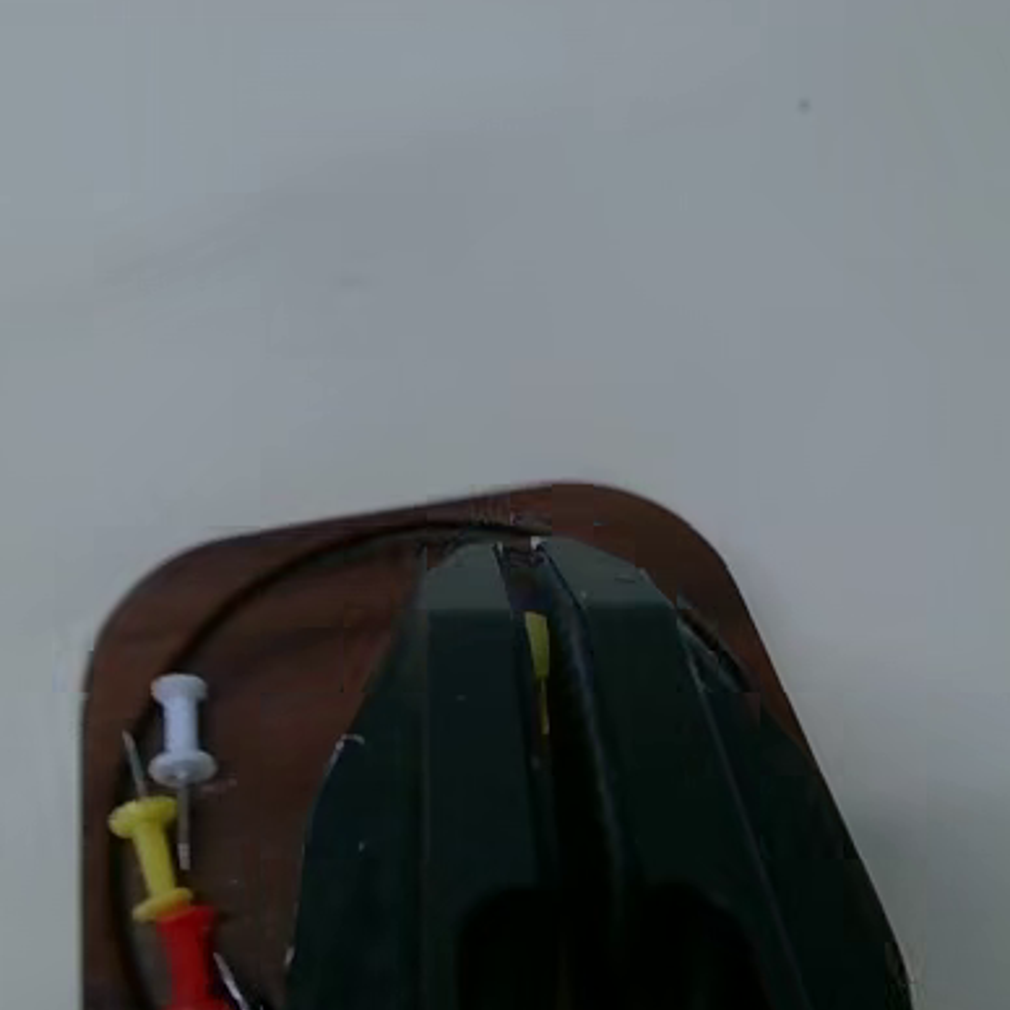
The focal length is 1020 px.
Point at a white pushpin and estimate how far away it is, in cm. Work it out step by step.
Pixel: (180, 732)
Edge pixels: (182, 675), (182, 868)
Size in the image = 868 - 675 = 193 px
Real size: about 2.3 cm
Distance from the camera = focal length * real size / size in the image = 1020 * 2.3 / 193 = 12.2 cm
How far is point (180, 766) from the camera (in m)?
0.125
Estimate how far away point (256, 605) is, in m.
0.139
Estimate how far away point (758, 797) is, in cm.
6.2
